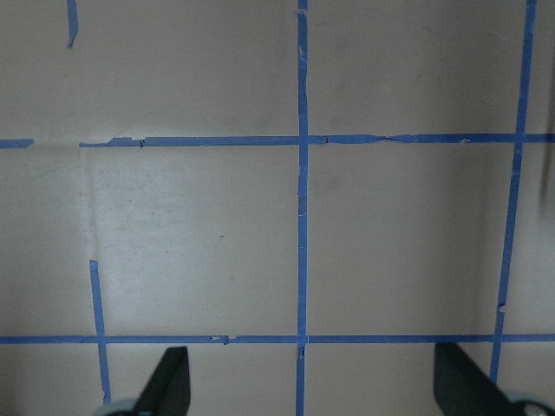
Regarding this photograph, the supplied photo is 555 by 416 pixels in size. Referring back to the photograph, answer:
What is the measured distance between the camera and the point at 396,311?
0.483 m

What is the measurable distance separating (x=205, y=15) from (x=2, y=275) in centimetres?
38.4

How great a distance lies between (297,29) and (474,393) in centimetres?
39.4

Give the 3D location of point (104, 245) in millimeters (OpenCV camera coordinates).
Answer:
(-204, 44, 472)

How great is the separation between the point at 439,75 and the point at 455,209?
0.487 ft

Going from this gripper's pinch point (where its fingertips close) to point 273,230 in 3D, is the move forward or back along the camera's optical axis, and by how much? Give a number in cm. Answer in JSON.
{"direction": "forward", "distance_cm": 30.6}

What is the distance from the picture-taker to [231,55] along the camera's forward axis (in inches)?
16.92

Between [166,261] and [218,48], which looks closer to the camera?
[218,48]

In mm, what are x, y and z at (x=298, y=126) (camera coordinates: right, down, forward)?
(21, -90, 443)

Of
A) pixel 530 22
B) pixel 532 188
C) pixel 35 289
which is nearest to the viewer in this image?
pixel 530 22

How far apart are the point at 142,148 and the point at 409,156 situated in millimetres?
297

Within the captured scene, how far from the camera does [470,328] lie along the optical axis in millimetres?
486

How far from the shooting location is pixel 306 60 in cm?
43.0

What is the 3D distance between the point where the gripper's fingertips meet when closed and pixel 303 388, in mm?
383

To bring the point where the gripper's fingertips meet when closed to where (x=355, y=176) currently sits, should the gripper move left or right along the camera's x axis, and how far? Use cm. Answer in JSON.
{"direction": "right", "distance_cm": 7.3}

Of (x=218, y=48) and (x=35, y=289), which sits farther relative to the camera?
(x=35, y=289)

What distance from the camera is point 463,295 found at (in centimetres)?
47.8

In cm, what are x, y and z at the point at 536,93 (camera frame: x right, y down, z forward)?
(27.7, -12.4, 43.3)

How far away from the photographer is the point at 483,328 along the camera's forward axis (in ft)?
1.594

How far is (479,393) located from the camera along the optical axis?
11.2 cm

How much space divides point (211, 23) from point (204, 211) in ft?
0.662

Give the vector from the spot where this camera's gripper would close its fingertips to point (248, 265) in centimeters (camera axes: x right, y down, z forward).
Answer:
(-4.8, 1.0, 31.4)

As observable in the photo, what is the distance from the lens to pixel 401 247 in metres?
0.468

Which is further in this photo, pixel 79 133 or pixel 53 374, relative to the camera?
pixel 53 374

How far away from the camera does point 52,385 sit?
508 millimetres

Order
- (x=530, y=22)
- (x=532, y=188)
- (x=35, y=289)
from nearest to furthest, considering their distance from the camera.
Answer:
(x=530, y=22)
(x=532, y=188)
(x=35, y=289)

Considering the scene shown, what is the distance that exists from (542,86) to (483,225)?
16.2cm
